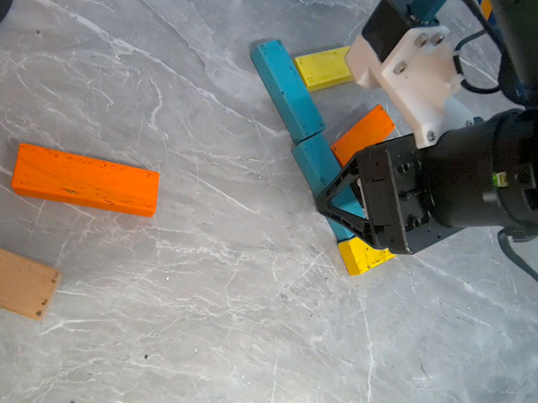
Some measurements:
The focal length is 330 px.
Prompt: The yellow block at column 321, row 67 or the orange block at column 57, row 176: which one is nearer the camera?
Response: orange block

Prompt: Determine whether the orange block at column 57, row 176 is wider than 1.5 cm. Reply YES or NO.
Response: YES

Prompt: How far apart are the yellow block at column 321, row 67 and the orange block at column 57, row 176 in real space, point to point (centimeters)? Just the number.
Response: 25.9

